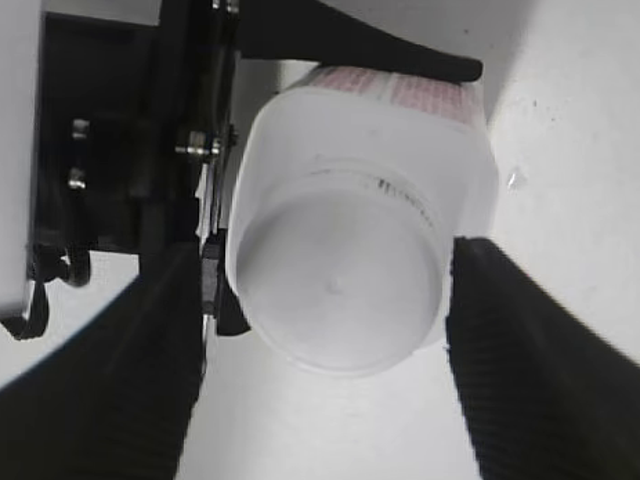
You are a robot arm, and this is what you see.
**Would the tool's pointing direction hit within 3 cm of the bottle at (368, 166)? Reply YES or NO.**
YES

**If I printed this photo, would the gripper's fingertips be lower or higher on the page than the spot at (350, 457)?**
higher

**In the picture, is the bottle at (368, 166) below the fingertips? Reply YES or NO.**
NO

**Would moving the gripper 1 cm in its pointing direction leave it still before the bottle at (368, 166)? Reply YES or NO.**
YES

